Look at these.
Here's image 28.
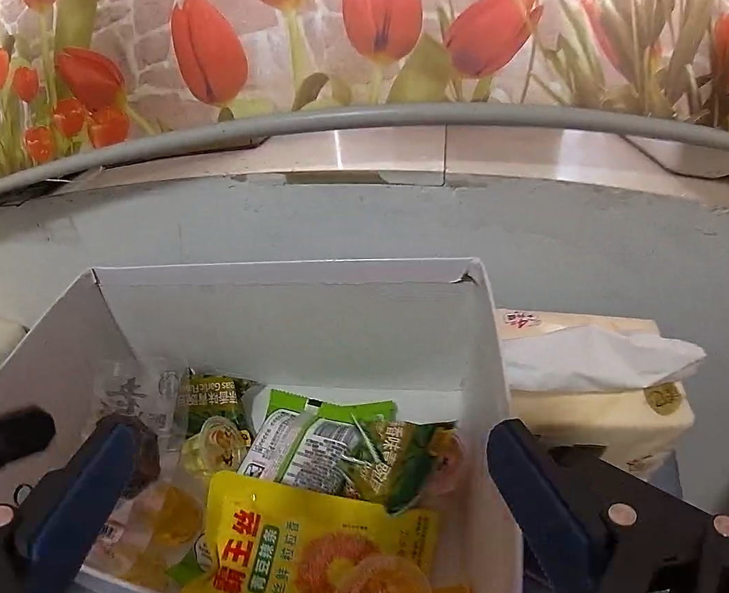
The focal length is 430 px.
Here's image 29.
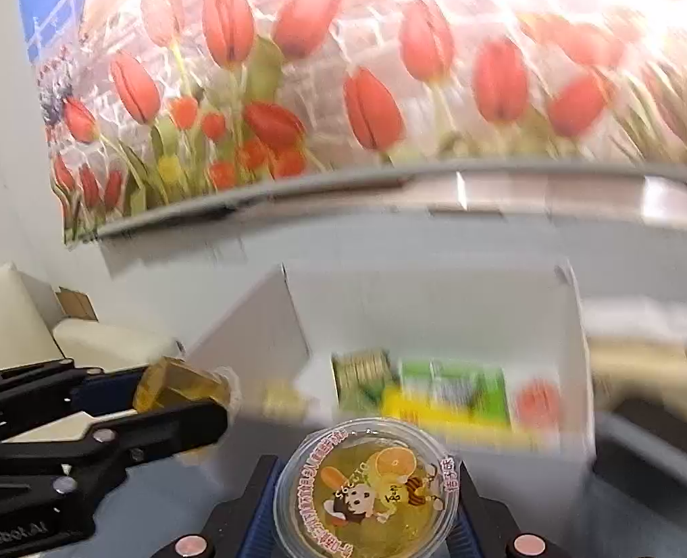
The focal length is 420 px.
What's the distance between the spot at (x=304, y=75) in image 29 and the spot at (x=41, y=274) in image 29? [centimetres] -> 124.0 cm
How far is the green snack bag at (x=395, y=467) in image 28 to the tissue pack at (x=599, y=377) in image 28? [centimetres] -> 12.4 cm
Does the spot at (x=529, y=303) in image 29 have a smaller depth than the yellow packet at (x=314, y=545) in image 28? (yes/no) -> no
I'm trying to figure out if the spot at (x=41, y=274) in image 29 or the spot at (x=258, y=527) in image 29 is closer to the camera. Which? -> the spot at (x=258, y=527) in image 29
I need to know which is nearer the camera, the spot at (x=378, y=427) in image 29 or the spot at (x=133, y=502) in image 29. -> the spot at (x=378, y=427) in image 29
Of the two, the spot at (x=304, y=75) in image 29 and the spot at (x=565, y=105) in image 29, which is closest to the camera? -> the spot at (x=565, y=105) in image 29
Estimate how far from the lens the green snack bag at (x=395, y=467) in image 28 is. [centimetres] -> 23.2 cm
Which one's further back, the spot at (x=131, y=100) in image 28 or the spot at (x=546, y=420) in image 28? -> the spot at (x=131, y=100) in image 28
